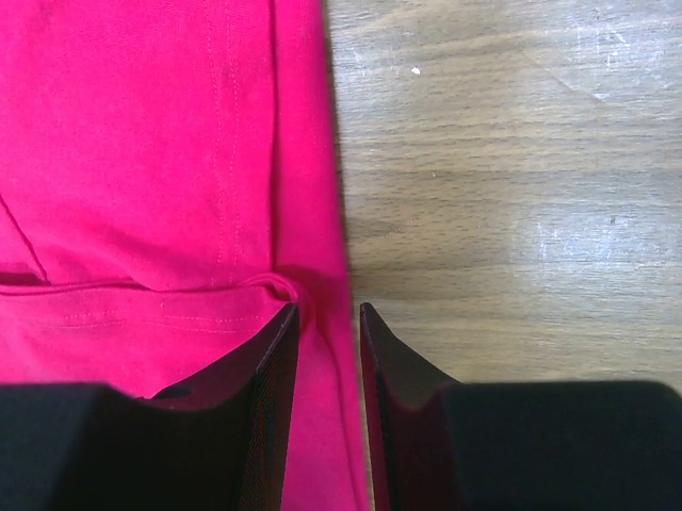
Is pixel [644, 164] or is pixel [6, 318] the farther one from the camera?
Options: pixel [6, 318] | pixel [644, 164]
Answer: pixel [6, 318]
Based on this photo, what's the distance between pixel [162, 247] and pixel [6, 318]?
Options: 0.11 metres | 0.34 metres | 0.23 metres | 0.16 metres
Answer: 0.11 metres
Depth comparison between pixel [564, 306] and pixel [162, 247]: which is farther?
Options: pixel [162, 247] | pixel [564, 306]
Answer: pixel [162, 247]
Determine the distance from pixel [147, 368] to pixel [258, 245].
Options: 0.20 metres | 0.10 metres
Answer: 0.10 metres
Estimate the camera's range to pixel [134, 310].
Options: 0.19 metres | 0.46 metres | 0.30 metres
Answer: 0.19 metres
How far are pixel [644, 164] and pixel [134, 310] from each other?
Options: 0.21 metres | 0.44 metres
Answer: 0.21 metres
